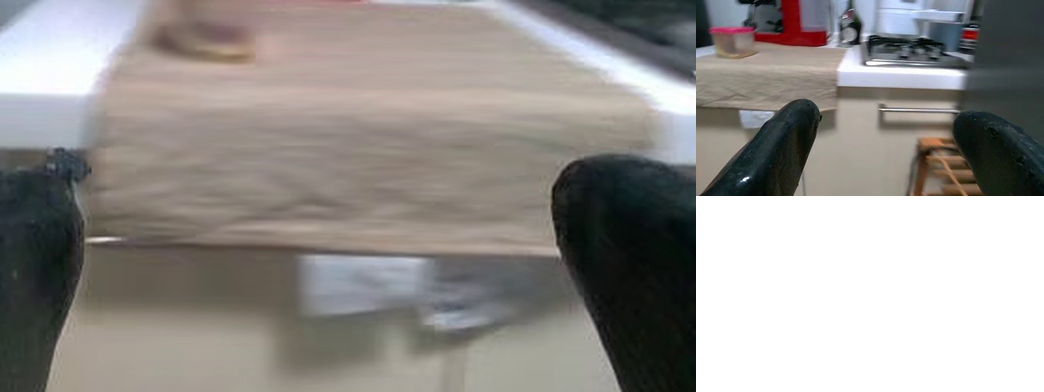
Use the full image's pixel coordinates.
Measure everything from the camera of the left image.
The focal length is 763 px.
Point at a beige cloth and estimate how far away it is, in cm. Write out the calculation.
Location: (368, 105)
Endpoints: (93, 116), (658, 139)
Span in pixels = sqrt((658 - 93)^2 + (139 - 116)^2) = 565 px
Physical span ≈ 32.3 cm
Depth = focal length * physical span / span in pixels = 763 * 32.3 / 565 = 43.6 cm
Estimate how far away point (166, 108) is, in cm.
41.0
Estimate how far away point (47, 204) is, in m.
0.087
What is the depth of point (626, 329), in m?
0.084
